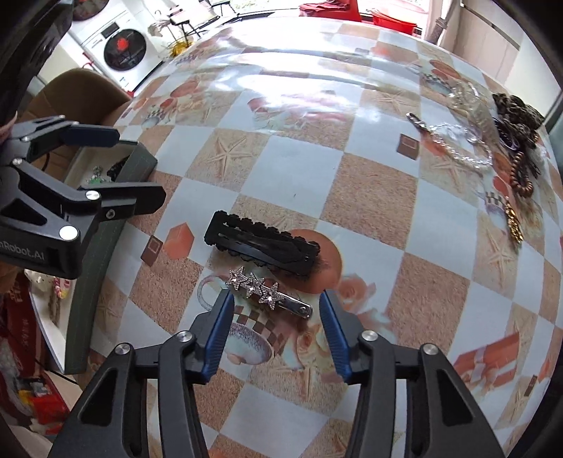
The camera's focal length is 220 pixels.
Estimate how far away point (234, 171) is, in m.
0.179
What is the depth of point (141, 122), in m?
0.248
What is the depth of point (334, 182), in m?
0.157
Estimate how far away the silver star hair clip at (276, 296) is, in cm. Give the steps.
Real size ~ 6.2 cm
Opposite edges: (229, 275), (311, 313)
Apparent size = sqrt((311 - 229)**2 + (313 - 275)**2) = 90 px
Depth = focal length * real size / apparent size = 220 * 6.2 / 90 = 15.2 cm
